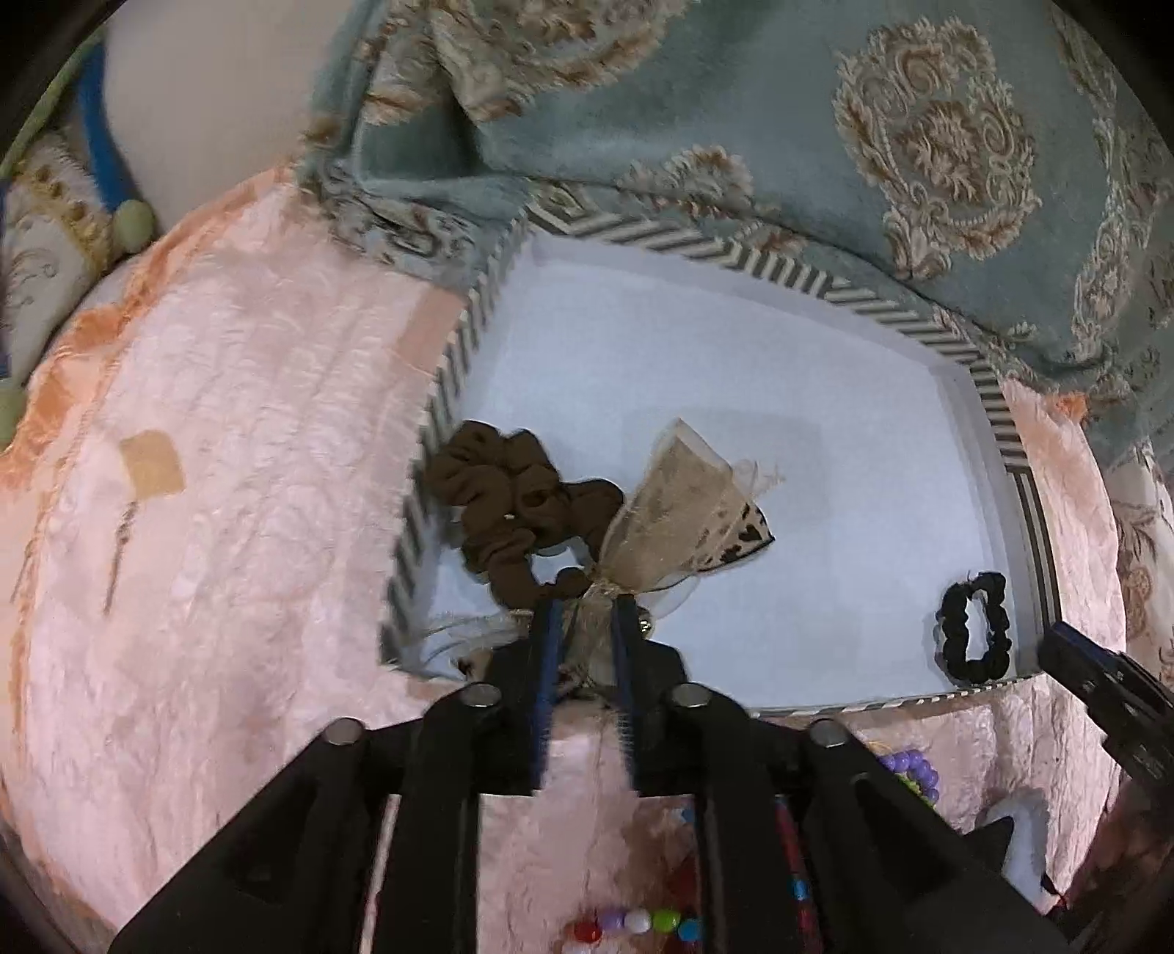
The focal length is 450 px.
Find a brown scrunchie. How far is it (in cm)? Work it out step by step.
Location: (519, 508)
Edges: (478, 573), (549, 460)
Size in pixels = sqrt((549 - 478)^2 + (573 - 460)^2) = 133 px
True size ≈ 4.4 cm
Distance from the camera = focal length * true size / size in pixels = 450 * 4.4 / 133 = 14.9 cm
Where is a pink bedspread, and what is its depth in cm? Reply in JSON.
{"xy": [283, 359], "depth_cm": 19.0}
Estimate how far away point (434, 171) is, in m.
0.235
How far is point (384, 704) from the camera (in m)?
0.127
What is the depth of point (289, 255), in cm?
22.6
